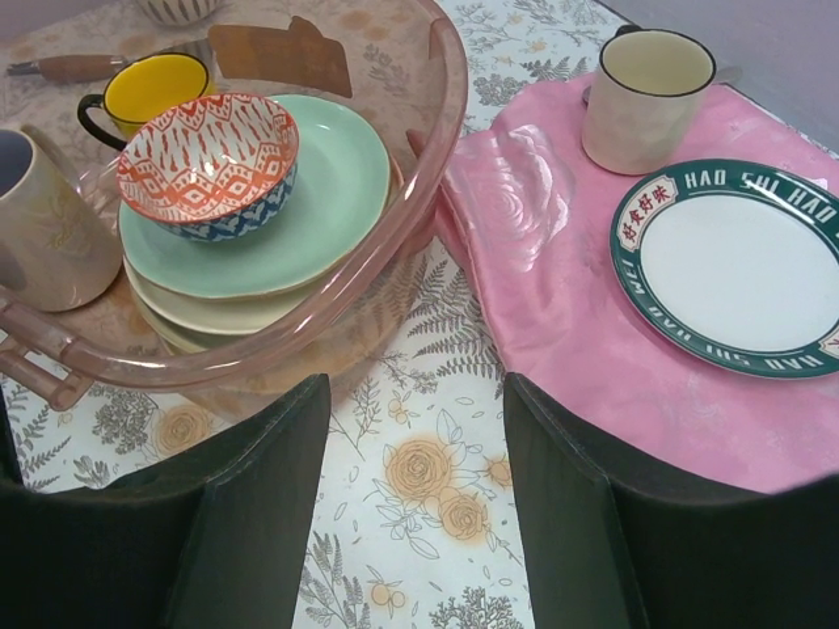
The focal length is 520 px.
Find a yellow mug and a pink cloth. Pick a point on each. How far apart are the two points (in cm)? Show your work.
Yellow mug: at (161, 81), depth ≈ 43.8 cm
Pink cloth: at (526, 223), depth ≈ 42.5 cm
Offset in the image plane ≈ 33.4 cm
Depth offset = 43.8 − 42.5 = 1.3 cm
Total distance = √(offset in the image plane² + depth offset²) = √(33.4² + 1.3²) = 33.4 cm
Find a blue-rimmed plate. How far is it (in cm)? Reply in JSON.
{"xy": [724, 245], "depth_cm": 40.4}
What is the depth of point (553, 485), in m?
0.092
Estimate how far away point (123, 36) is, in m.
0.622
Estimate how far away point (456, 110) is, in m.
0.283
